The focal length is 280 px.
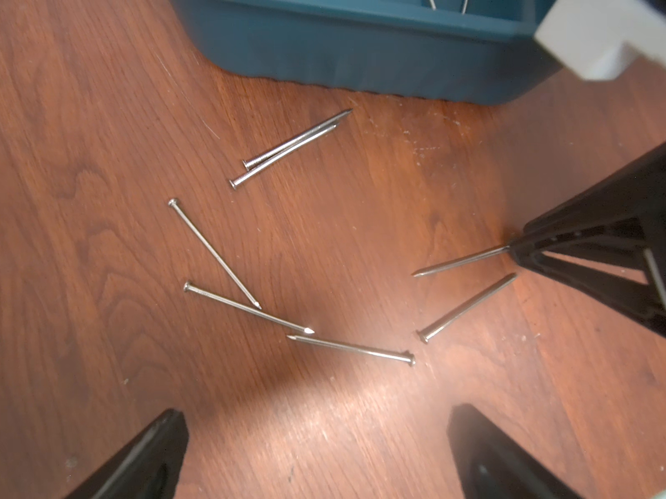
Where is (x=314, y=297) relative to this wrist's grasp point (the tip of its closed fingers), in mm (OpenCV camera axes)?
(-8, -25, 71)

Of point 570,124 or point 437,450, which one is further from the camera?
point 570,124

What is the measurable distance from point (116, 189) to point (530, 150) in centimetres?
25.9

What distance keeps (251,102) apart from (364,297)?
130 mm

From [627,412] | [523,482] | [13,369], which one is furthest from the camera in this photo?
[627,412]

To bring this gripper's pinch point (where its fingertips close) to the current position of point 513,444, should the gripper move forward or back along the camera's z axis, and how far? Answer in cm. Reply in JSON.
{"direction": "back", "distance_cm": 2.0}

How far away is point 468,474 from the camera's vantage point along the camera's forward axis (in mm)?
84

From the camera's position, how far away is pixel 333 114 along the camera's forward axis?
6.95 inches

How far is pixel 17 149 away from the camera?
5.77 inches

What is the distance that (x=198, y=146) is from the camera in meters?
0.162

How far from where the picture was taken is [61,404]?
139 millimetres

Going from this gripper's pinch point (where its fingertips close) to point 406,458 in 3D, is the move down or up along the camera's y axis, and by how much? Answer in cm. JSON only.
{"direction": "down", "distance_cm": 6.4}

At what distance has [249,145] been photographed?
0.167 meters

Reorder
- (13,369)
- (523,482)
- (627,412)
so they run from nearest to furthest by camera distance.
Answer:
(523,482), (13,369), (627,412)

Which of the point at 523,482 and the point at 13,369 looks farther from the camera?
the point at 13,369

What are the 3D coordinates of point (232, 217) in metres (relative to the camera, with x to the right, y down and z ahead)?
(-0.059, -0.017, 0.162)

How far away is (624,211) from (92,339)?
0.244 metres

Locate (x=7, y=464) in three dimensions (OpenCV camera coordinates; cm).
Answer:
(-16.6, 10.2, 13.2)

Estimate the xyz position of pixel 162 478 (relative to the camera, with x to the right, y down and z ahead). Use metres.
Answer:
(-0.049, 0.062, 0.078)

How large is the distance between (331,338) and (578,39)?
0.158 meters

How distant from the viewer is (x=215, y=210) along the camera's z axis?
16.0 cm

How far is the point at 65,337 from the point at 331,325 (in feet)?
0.471

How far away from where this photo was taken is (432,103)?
0.187 m

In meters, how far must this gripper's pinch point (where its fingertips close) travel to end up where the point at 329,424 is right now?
0.079

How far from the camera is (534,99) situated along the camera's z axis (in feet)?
0.651

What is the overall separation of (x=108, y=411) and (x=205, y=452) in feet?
0.181
